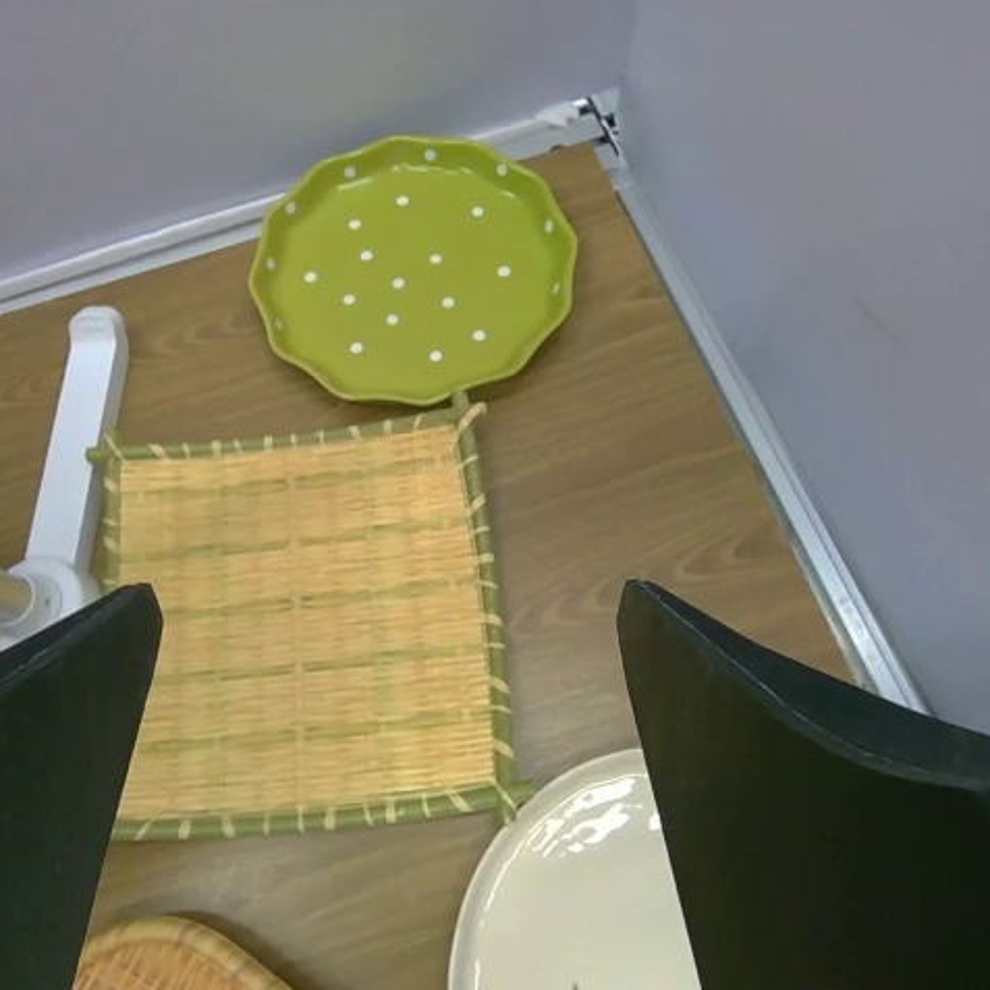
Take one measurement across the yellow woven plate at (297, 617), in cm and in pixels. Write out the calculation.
Real size ≈ 21.0 cm
Edges: (284, 436), (317, 829)
Apparent size = √((317 - 284)² + (829 - 436)²) = 394 px
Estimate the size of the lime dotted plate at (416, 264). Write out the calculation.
Real size ≈ 19.2 cm
Edges: (263, 322), (565, 217)
Apparent size = √((565 - 263)² + (322 - 217)²) = 320 px
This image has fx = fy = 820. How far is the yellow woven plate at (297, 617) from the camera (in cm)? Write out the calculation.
Depth = focal length × real size / apparent size = 820 × 21.0 / 394 = 43.7 cm
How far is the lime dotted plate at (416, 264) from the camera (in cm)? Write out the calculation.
Depth = focal length × real size / apparent size = 820 × 19.2 / 320 = 49.2 cm
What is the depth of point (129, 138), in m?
0.487
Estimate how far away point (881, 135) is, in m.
0.336
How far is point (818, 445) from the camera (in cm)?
45.4
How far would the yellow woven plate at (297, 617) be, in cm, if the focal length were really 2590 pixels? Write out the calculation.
Depth = focal length × real size / apparent size = 2590 × 21.0 / 394 = 138.0 cm
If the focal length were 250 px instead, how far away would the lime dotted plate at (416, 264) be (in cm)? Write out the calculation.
Depth = focal length × real size / apparent size = 250 × 19.2 / 320 = 15.0 cm
